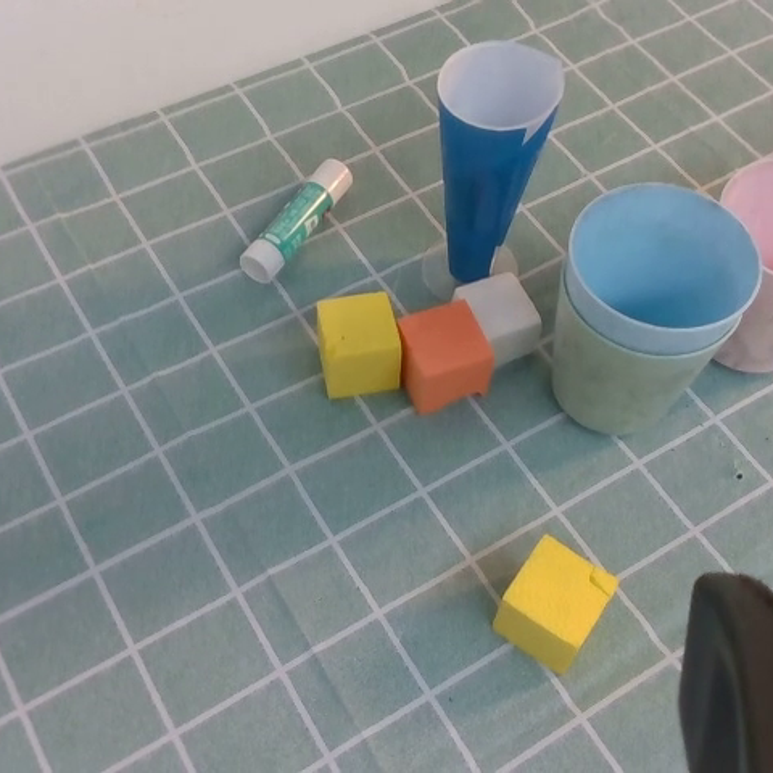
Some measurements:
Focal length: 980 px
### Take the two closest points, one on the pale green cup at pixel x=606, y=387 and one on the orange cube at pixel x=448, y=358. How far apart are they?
25mm

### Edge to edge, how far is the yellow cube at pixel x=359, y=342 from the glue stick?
48mm

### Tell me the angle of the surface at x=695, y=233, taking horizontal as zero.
86 degrees

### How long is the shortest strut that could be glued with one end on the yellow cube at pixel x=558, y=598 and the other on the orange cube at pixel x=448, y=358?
87mm

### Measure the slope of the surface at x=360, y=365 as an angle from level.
89 degrees

